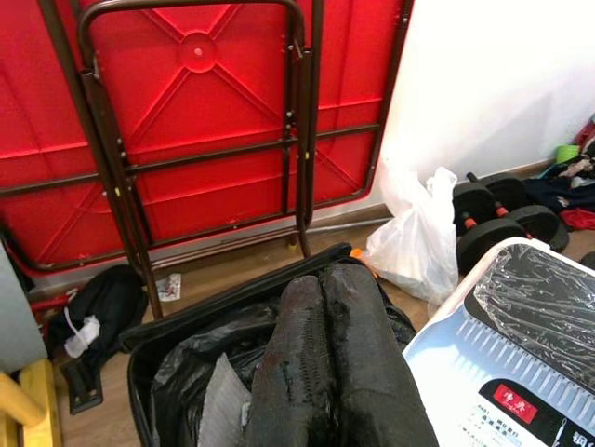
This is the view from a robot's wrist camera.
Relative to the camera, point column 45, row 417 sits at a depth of 74.8 centimetres.
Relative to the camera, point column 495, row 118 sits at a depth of 118.4 centimetres.
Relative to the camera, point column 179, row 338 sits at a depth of 62.0 centimetres.
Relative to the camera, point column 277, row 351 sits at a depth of 7.0 centimetres.
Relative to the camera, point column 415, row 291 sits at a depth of 102.9 centimetres.
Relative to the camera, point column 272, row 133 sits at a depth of 81.0 centimetres.
